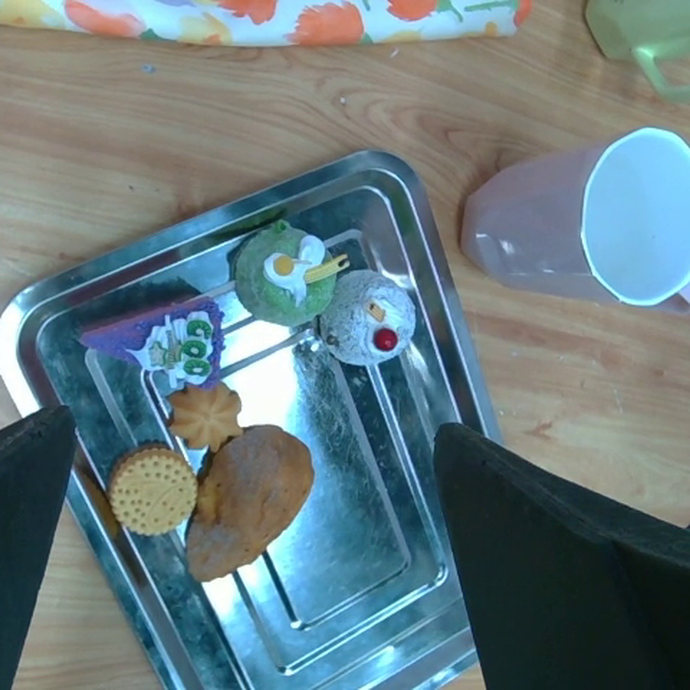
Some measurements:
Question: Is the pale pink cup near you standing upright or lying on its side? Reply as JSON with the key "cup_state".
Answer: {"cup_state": "upright"}

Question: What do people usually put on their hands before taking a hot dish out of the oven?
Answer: Oven mitts

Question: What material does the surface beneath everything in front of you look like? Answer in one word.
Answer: Wood

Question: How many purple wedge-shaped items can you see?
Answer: Just one

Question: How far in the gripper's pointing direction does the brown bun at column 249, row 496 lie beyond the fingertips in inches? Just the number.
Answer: 3.1

